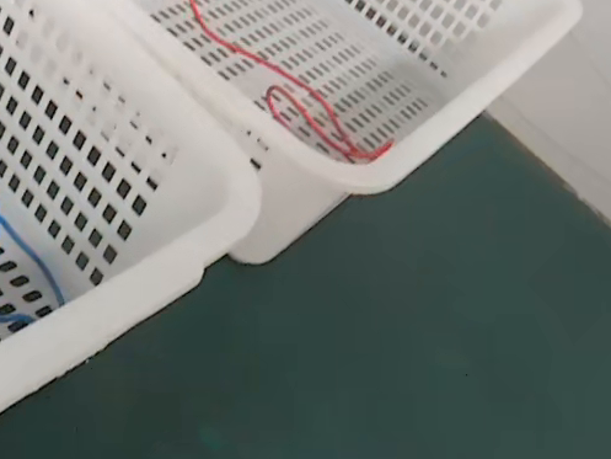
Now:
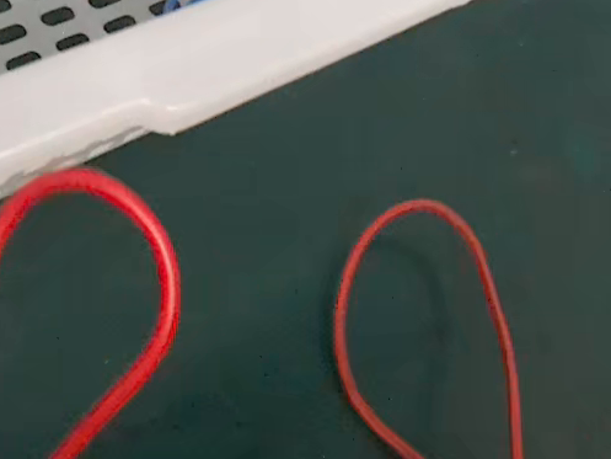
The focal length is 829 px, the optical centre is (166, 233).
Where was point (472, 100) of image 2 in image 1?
[126, 407]
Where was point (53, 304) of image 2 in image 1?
out of view
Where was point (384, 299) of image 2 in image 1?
out of view
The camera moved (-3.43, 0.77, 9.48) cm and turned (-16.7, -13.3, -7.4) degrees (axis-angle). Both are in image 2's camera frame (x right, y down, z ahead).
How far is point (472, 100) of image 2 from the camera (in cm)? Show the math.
Match in image 1: (126, 407)
Lens distortion: small, but non-square pixels can throw off triangulation
Depth by eye ≈ 27.1 cm
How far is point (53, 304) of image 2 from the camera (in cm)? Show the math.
Match in image 1: out of view, so can't triangulate
Depth by eye ≈ 21.7 cm
